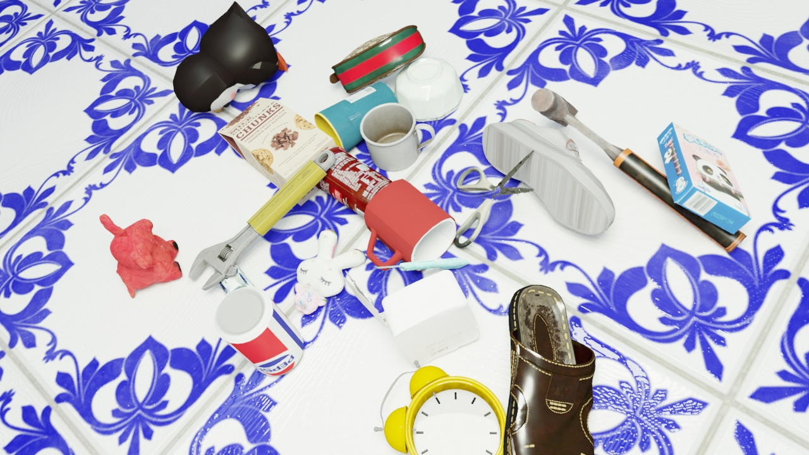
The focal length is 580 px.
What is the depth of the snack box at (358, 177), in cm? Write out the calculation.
Edge pixels: (330, 149), (386, 186)
Physical size across the view ≈ 9.8 cm
Size in the image = √((386 − 330)² + (186 − 149)²) = 67 px
Distance = focal length × physical size ÷ size in the image = 580 × 9.8 ÷ 67 = 84.8 cm
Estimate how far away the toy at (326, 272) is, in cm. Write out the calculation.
Edge pixels: (353, 249), (307, 314)
Physical size across the view ≈ 11.0 cm
Size in the image = √((353 − 307)² + (314 − 249)²) = 80 px
Distance = focal length × physical size ÷ size in the image = 580 × 11.0 ÷ 80 = 79.8 cm
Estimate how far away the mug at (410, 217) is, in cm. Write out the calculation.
Edge pixels: (365, 223), (455, 223)
Physical size across the view ≈ 12.2 cm
Size in the image = 455 − 365 = 90 px
Distance = focal length × physical size ÷ size in the image = 580 × 12.2 ÷ 90 = 78.6 cm
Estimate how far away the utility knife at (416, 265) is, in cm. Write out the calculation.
Edge pixels: (375, 267), (468, 263)
Physical size across the view ≈ 12.0 cm
Size in the image = √((468 − 375)² + (267 − 263)²) = 93 px
Distance = focal length × physical size ÷ size in the image = 580 × 12.0 ÷ 93 = 74.8 cm
